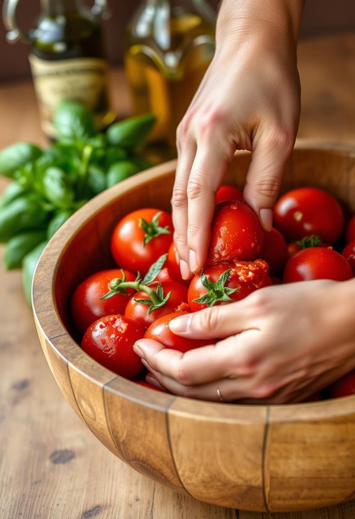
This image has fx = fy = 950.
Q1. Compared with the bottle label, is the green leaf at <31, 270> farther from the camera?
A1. Nope.

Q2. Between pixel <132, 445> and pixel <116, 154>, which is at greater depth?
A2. Pixel <116, 154>.

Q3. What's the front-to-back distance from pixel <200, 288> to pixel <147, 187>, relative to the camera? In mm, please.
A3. 122 millimetres.

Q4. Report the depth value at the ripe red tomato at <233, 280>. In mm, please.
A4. 584 millimetres.

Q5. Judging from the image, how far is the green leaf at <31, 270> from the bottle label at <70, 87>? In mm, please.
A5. 294 millimetres.

